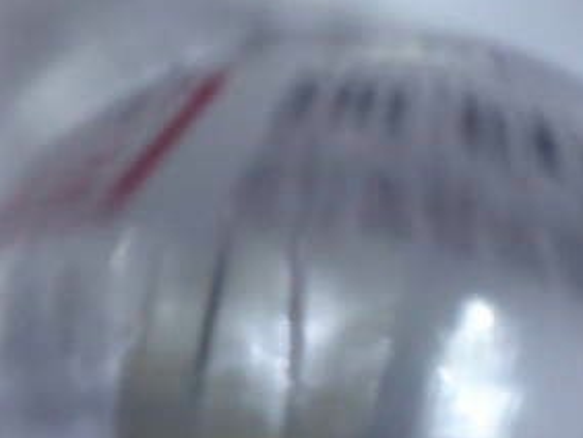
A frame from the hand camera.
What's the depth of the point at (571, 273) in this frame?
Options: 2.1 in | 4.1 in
4.1 in
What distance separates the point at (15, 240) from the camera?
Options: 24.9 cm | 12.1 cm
12.1 cm
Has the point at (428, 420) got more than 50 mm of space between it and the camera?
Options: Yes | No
Yes
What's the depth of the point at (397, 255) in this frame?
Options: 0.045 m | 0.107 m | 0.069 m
0.107 m
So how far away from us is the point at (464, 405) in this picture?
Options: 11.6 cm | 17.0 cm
11.6 cm
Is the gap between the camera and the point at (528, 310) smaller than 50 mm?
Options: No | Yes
No
